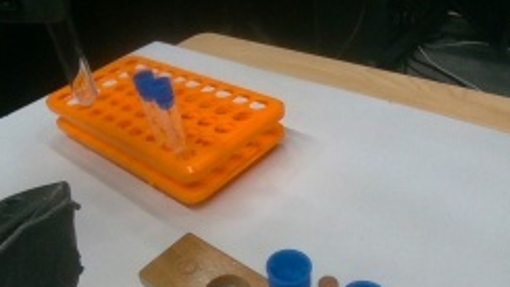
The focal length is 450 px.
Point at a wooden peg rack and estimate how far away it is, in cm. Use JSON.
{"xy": [198, 279], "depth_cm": 21.3}
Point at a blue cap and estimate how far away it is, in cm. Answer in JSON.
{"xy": [288, 267], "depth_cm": 16.4}
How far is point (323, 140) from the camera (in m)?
0.436
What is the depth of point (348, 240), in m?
0.333
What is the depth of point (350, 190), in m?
0.374
